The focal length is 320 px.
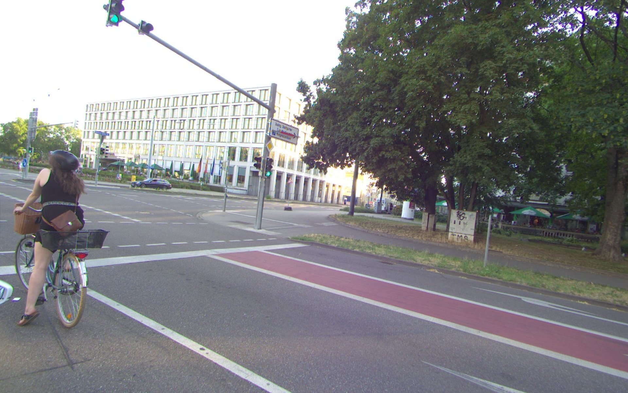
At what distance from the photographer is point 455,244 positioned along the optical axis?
1523 centimetres

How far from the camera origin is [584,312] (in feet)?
22.7

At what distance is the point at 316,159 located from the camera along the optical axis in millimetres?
18835

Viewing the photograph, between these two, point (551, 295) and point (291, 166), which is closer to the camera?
point (551, 295)

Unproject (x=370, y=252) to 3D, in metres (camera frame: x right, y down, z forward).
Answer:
(1.93, 1.58, 11.25)

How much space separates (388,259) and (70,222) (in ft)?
29.3

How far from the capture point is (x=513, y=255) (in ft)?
44.9

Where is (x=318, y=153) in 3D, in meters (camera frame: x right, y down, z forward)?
(0.17, -2.88, 18.57)

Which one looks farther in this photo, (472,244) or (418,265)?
(472,244)

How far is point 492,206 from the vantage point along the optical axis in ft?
109

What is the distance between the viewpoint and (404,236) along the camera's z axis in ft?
54.6

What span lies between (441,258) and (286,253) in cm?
590

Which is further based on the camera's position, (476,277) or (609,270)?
(609,270)

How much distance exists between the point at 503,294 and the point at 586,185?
46.2 ft

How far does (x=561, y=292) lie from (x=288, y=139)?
1142cm

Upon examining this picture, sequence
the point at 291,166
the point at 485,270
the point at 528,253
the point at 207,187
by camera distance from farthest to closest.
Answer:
the point at 291,166, the point at 207,187, the point at 528,253, the point at 485,270

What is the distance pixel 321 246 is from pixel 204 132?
7427 centimetres

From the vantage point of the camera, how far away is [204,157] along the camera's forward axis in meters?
78.4

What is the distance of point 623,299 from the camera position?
27.1ft

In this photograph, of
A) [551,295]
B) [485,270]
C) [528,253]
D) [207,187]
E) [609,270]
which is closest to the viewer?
[551,295]

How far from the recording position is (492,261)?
40.5ft

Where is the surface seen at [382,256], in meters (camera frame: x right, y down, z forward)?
(2.25, 1.64, 10.80)

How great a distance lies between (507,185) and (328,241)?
7191 millimetres
